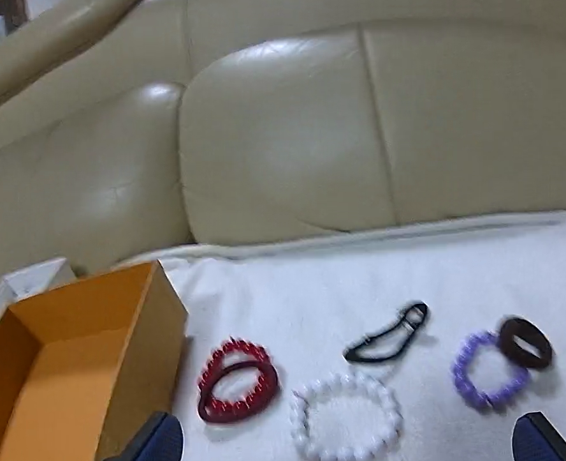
<question>Estimate the distance between the camera and the spot at (494,274). In inches, please.</question>
<answer>~11.6 inches.</answer>
<question>closer to camera: the spot at (184,151) or the spot at (321,272)?</question>
<answer>The spot at (321,272).</answer>
<question>What's the distance from my viewpoint to the spot at (415,231), in inches?</question>
<answer>~14.9 inches.</answer>
<question>For this image, determine the depth of the spot at (65,300). In inches, please.</question>
<answer>~12.4 inches.</answer>
<question>How far off is the spot at (505,249) from whoever took this picture, in inches?</question>
<answer>~12.8 inches.</answer>
<question>I'd like the distance from the camera to the spot at (565,355). In inches, please.</question>
<answer>~8.0 inches.</answer>
<question>Distance, the spot at (184,151) to the spot at (494,274), in inches?</question>
<answer>~15.0 inches.</answer>
